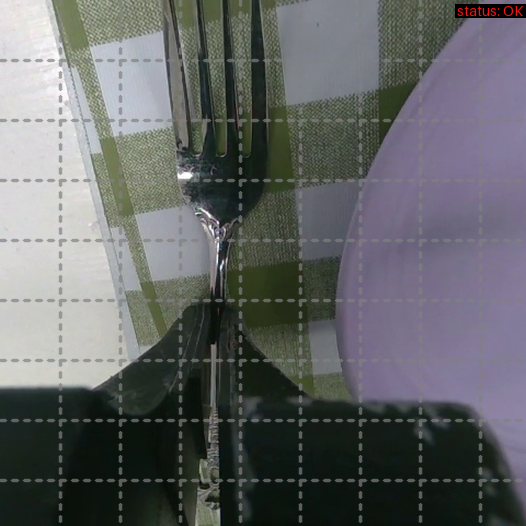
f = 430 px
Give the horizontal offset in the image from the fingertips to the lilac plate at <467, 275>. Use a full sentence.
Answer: The left-right offset of the lilac plate at <467, 275> with respect to the end effector is 3.1 inches right.
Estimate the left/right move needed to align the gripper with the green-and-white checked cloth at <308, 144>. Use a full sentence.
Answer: Compared with the fingertips, the green-and-white checked cloth at <308, 144> sits off to the side by 1.0 inches right.
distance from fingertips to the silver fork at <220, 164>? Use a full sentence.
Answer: The silver fork at <220, 164> sits 2.1 inches from the gripper's fingertips.
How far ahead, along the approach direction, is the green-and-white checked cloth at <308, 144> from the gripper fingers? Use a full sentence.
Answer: In the gripper's forward direction, the gap from the tips to the green-and-white checked cloth at <308, 144> measures 0.9 inches.
